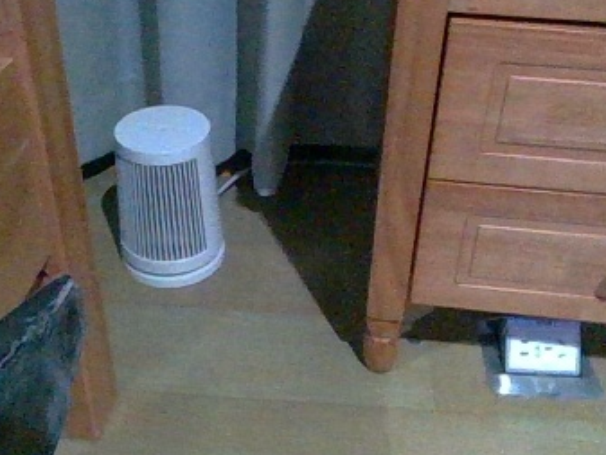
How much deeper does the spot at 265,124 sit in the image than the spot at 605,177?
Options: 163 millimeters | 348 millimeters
348 millimeters
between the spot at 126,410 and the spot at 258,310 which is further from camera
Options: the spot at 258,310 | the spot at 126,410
the spot at 258,310
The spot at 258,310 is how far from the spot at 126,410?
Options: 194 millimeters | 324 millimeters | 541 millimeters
194 millimeters
